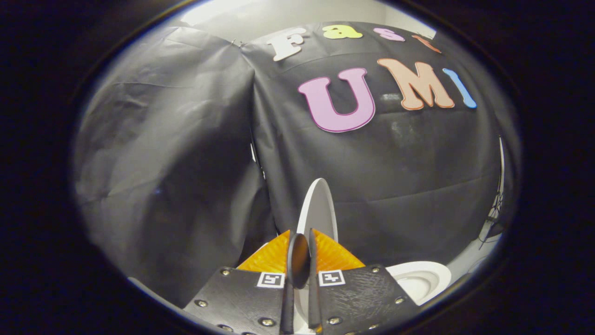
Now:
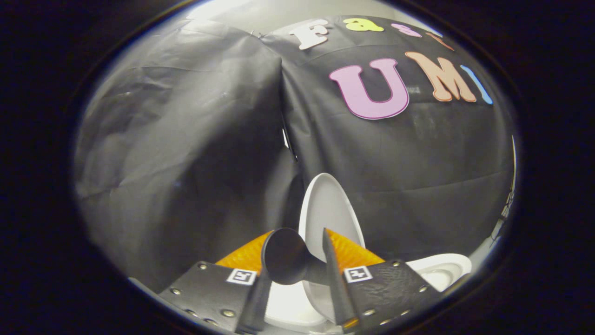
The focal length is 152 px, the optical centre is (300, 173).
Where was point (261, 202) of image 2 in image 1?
[226, 214]
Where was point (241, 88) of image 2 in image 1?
[209, 106]
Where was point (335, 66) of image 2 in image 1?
[305, 79]
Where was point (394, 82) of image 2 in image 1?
[361, 93]
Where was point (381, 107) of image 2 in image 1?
[346, 119]
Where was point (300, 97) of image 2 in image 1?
[268, 111]
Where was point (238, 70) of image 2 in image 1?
[209, 86]
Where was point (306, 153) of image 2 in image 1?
[270, 168]
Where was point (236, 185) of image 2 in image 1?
[203, 198]
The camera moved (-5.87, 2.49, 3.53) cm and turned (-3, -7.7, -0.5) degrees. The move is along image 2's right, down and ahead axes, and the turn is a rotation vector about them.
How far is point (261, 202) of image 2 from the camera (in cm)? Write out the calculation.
Match in image 1: (226, 214)
Lens distortion: too large to triangulate
Depth: about 39.7 cm
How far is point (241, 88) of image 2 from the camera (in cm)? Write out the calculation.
Match in image 1: (209, 106)
Lens distortion: too large to triangulate
Depth: about 40.2 cm
